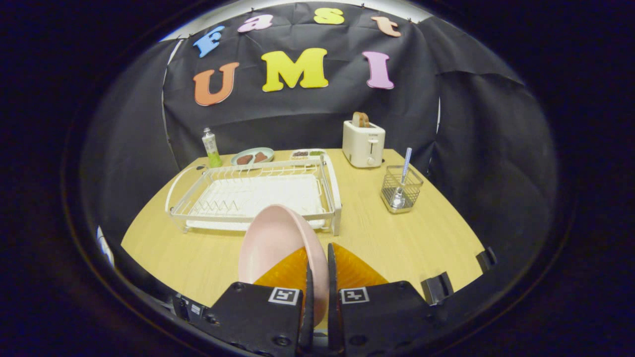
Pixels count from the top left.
Operator: Locate a green bottle and estimate the distance from the camera (inches). Format: JSON
Robot: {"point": [212, 147], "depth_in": 22}
Operator: How far is the spot at pixel (278,139) from me, looking through this camera? Answer in inches. Format: JSON
Robot: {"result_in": 33}
Operator: Where in the image do you see the toaster, and how far from the camera (in inches)? Format: JSON
Robot: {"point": [362, 144], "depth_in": 22}
Operator: Point to the white dish rack. Format: JSON
Robot: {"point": [253, 193]}
Operator: Distance of the spot at pixel (346,216) from the lens? Answer in inches. Format: JSON
Robot: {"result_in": 16}
